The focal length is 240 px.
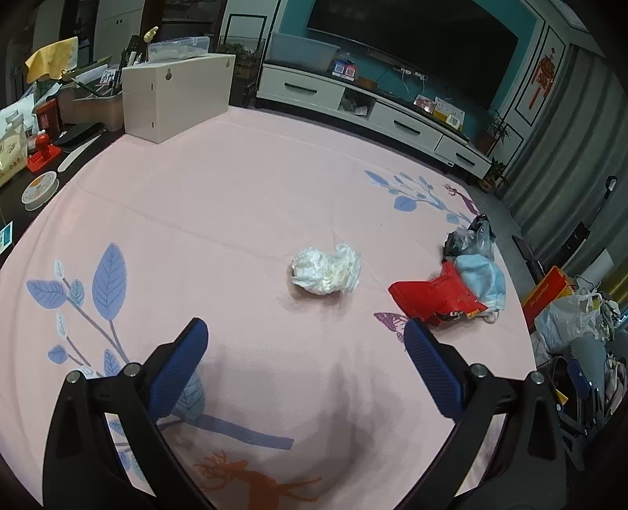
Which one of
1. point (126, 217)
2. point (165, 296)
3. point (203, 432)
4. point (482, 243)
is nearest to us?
point (203, 432)

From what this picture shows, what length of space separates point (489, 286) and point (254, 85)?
1.76 meters

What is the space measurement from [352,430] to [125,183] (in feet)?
1.05

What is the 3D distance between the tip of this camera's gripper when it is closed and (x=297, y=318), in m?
0.04

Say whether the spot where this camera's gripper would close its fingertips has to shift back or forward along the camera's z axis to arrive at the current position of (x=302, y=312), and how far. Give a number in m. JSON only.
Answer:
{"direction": "forward", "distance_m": 0.046}

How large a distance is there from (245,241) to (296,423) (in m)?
0.15

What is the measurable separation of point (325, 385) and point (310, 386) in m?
0.01

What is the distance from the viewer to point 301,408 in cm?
13.0

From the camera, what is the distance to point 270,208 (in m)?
0.24

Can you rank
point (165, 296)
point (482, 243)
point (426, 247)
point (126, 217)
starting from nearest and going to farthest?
point (165, 296) < point (126, 217) < point (482, 243) < point (426, 247)

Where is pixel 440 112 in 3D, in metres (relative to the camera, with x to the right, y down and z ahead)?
(1.150, -1.187, 1.553)

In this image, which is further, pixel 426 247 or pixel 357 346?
pixel 426 247

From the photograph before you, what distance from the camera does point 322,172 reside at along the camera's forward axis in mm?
311

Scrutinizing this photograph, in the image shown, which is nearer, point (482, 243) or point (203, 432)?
point (203, 432)

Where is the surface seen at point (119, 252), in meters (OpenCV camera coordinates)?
(-0.158, 0.000, 0.160)

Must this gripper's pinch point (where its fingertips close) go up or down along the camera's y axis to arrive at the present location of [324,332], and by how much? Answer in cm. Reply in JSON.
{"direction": "down", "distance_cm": 2.4}

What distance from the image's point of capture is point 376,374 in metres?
0.16

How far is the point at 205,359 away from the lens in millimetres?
135

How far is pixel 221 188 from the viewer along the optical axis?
0.24 m

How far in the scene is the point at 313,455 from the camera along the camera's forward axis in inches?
4.34

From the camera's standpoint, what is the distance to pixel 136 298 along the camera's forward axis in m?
0.14

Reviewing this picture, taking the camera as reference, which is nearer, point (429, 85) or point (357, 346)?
point (357, 346)

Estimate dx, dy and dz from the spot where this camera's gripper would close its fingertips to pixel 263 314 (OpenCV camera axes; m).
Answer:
(-0.029, 0.009, 0.037)

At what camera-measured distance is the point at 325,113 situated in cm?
152.8

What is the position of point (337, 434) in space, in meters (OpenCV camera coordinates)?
(0.021, 0.119, 0.123)

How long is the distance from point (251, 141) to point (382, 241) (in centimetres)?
23.5

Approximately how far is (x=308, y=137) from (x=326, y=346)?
0.34 meters
